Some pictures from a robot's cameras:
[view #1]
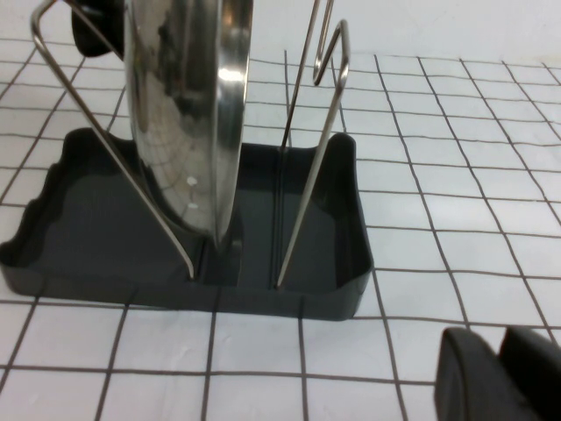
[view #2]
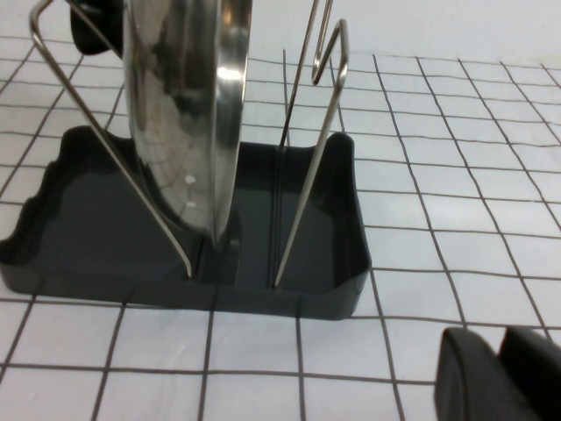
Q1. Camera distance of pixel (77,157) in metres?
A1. 0.381

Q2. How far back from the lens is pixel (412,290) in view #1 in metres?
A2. 0.328

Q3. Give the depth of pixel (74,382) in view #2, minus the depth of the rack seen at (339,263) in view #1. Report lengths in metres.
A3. -0.072

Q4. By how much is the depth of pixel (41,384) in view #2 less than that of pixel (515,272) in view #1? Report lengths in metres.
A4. 0.087

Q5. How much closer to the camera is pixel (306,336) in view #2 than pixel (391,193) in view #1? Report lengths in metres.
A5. 0.101

